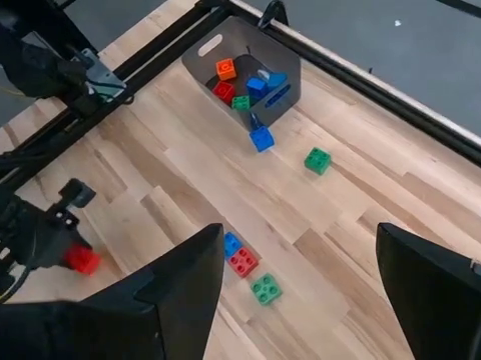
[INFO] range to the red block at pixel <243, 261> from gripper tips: 38.1 cm
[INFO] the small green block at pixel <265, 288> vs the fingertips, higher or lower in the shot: lower
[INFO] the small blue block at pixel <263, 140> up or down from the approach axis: down
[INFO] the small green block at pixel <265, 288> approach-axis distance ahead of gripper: 27.0 cm
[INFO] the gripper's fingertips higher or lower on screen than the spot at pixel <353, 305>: higher
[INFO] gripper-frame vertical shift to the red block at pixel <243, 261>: 22.1 cm down
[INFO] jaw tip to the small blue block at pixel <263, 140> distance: 44.7 cm
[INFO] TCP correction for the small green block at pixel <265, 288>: 2.1 cm left, then 24.0 cm down
